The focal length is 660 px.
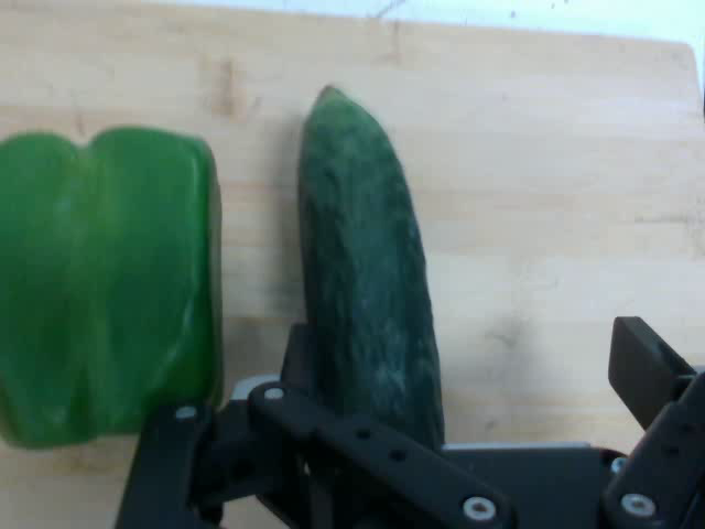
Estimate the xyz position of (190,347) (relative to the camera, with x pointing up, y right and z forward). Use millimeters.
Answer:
(-19, -37, 151)

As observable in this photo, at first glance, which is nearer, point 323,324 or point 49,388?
point 49,388

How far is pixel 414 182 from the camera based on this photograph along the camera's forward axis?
0.25 metres

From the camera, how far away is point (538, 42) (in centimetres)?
27.9

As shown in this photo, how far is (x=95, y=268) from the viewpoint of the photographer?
0.499 ft

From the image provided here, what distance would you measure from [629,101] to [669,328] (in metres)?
0.10

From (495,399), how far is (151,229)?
0.13m

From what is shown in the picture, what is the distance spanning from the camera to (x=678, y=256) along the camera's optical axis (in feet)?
0.84

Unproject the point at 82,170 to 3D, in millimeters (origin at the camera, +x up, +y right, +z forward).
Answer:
(22, -65, 161)

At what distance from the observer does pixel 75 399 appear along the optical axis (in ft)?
0.48

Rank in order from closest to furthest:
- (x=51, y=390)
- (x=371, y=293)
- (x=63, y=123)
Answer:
1. (x=51, y=390)
2. (x=371, y=293)
3. (x=63, y=123)

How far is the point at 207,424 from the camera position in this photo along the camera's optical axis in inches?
5.01

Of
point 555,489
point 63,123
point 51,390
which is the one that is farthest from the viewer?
point 63,123

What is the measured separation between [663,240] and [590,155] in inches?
1.68

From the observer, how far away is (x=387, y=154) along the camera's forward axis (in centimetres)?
21.9

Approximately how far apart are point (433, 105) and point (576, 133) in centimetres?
5.8

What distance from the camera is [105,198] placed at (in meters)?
0.16

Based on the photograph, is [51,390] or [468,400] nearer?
[51,390]

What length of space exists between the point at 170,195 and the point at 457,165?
0.420ft

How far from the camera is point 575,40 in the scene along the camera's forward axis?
11.12 inches

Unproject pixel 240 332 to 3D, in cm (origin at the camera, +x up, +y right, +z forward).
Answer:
(-2.3, -3.8, 22.4)

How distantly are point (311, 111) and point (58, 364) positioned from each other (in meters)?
0.12

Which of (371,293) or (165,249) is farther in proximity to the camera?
(371,293)
